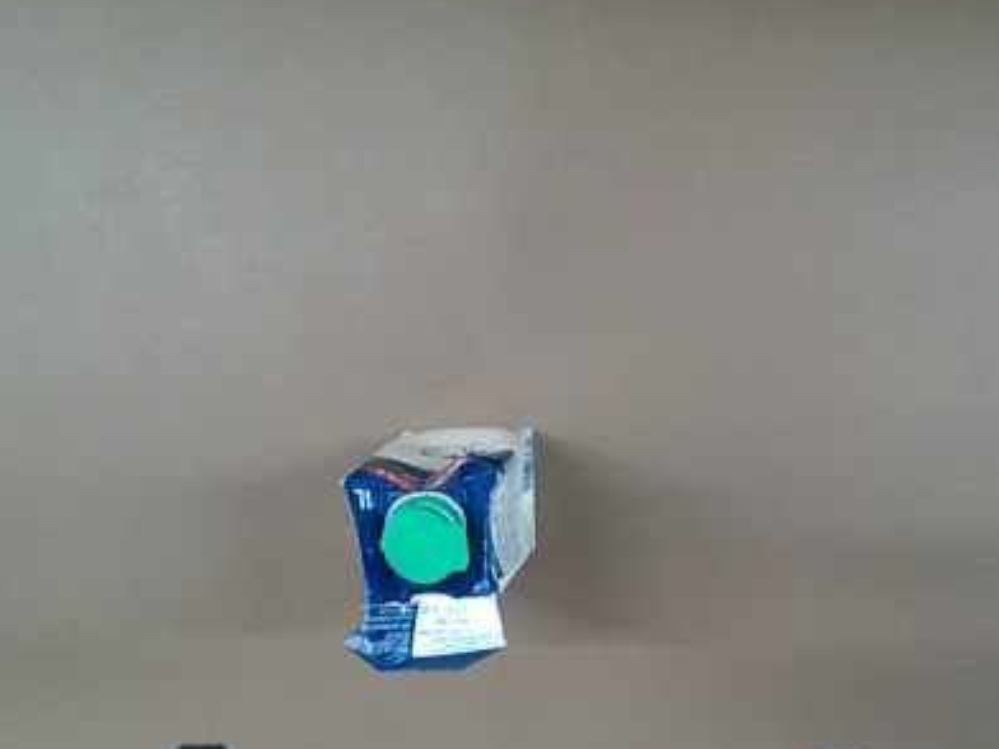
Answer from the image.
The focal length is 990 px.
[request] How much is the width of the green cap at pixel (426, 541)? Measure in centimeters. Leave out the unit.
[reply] 3.2
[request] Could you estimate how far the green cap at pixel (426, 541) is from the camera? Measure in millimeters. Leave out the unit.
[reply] 368
